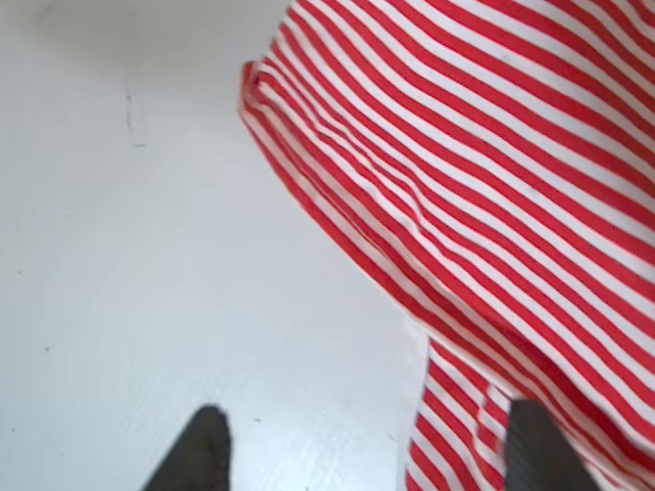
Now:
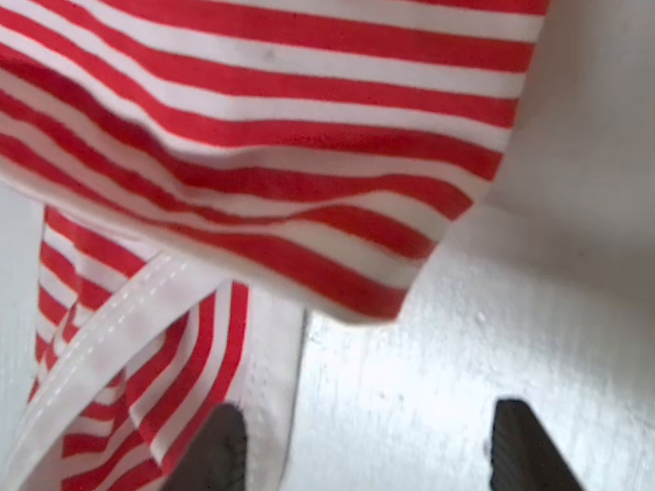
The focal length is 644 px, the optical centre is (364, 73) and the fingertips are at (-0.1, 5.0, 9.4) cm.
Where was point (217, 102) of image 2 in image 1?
out of view
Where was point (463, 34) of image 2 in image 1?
out of view
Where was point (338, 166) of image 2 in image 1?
out of view
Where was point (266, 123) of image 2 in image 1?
out of view
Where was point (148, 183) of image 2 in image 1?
[603, 447]
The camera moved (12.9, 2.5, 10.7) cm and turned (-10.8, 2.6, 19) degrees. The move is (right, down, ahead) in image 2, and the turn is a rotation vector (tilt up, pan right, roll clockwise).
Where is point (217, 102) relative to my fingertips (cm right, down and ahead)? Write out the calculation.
Match in image 1: out of view, so can't triangulate
Estimated depth ≈ 10.7 cm
Right of the camera = (x - centre x) × depth / focal length = (217 - 364) × 10.7 / 644 = -2.4 cm
Down from the camera = (y - centre y) × depth / focal length = (102 - 73) × 10.7 / 644 = 0.5 cm
Offset = (right, down, depth) - fingertips = (-2.4, 0.5, 10.7) - (-0.1, 5.0, 9.4) = (-2.3, -4.5, 1.3) cm
If I closed now, would that point be between the fingertips? no
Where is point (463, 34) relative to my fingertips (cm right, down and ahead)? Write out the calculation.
Match in image 1: out of view, so can't triangulate
Estimated depth ≈ 10.8 cm
Right of the camera = (x - centre x) × depth / focal length = (463 - 364) × 10.8 / 644 = 1.7 cm
Down from the camera = (y - centre y) × depth / focal length = (34 - 73) × 10.8 / 644 = -0.7 cm
Offset = (right, down, depth) - fingertips = (1.7, -0.7, 10.8) - (-0.1, 5.0, 9.4) = (1.8, -5.7, 1.4) cm
If I closed now, would that point be between the fingertips? no
